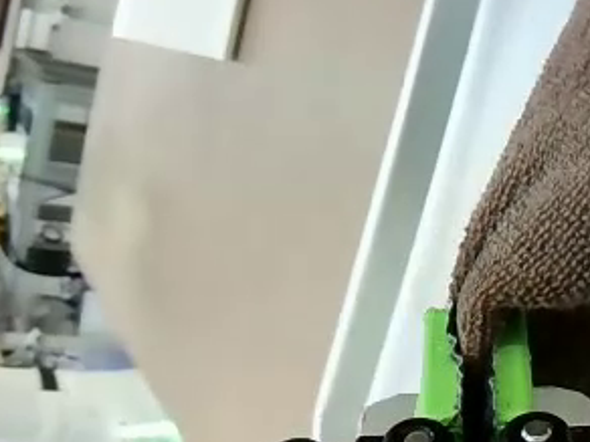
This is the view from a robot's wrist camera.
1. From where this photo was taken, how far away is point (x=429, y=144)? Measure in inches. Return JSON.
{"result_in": 15.4}
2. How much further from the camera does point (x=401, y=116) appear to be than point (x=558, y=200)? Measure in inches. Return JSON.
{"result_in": 10.8}
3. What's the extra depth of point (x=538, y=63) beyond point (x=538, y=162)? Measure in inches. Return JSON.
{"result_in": 8.4}
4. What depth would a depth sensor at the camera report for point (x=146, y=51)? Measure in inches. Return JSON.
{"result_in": 33.8}
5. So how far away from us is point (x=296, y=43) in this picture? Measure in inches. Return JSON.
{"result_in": 21.4}
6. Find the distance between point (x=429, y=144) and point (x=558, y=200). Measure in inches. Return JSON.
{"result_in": 11.0}
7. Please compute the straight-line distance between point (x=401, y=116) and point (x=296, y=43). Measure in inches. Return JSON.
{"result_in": 7.1}
